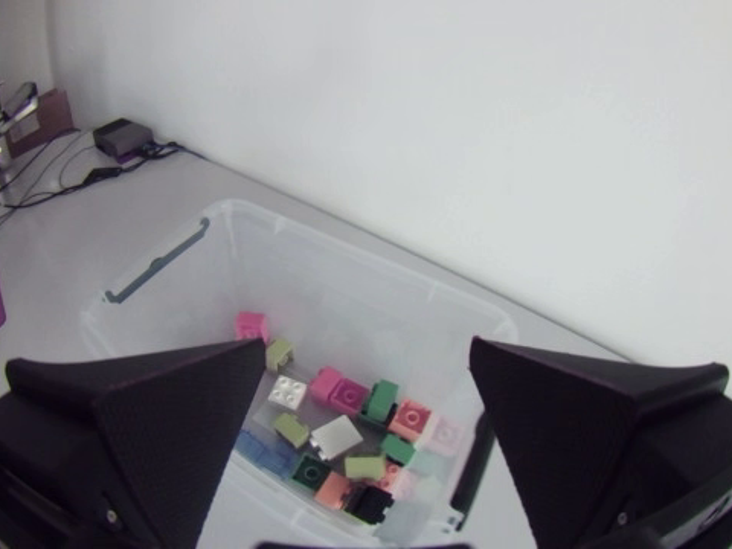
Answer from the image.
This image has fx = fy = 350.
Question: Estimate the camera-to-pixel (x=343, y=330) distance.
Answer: 32.0 cm

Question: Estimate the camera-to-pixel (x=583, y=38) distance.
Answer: 25.4 cm

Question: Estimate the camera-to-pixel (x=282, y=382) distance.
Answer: 34.5 cm

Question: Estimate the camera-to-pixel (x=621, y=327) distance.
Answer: 42.1 cm

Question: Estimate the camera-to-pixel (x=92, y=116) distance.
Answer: 101.7 cm

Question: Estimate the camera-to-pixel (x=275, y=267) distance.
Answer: 31.8 cm

